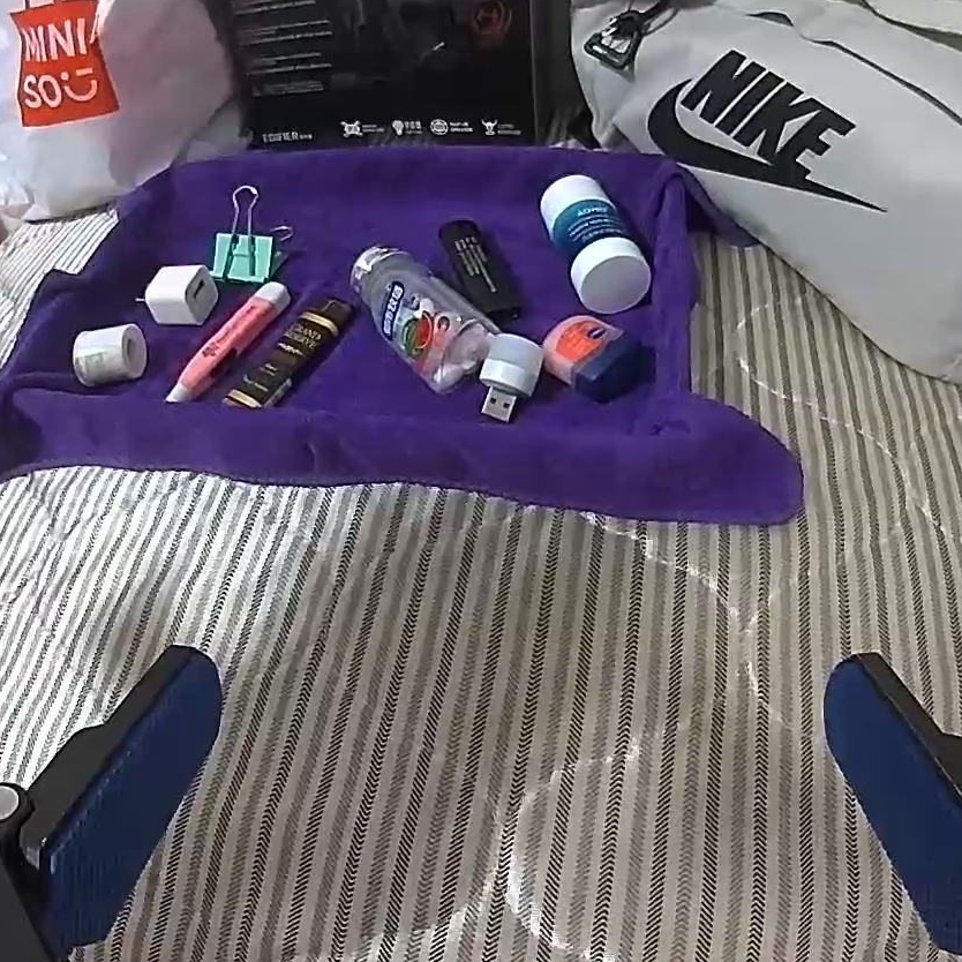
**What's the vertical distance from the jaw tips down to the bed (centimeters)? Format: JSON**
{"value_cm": 10.4}

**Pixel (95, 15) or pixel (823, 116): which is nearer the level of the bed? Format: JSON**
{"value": "pixel (823, 116)"}

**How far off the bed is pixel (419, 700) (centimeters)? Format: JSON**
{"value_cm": 0.0}

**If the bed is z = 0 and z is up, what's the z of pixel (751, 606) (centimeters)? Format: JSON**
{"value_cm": 0.0}

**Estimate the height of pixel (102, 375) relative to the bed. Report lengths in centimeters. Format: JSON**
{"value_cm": 1.8}

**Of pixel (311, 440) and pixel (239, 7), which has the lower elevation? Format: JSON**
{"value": "pixel (311, 440)"}

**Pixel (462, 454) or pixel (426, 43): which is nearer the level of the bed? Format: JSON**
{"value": "pixel (462, 454)"}

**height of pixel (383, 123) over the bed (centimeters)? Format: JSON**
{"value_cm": 2.5}

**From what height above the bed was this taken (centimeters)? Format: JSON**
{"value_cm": 22.8}

